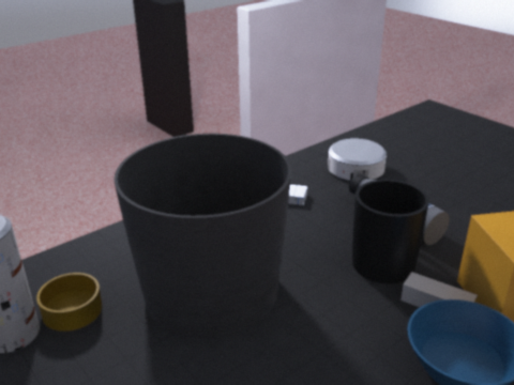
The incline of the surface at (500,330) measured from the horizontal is 63°.
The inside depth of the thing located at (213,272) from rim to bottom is 15.0 cm.
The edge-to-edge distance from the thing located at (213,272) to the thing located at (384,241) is 8.3 cm.
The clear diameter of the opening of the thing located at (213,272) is 16.5 cm.
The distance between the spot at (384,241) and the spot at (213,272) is 19.9 cm.
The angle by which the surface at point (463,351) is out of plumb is 90°.
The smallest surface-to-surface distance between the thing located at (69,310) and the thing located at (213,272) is 4.2 cm.
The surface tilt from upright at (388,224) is 0°.
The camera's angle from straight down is 59°.
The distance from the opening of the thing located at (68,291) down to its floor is 2.1 cm.
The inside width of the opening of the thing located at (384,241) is 7.2 cm.
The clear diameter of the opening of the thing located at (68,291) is 5.8 cm.
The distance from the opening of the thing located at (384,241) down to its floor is 9.0 cm.
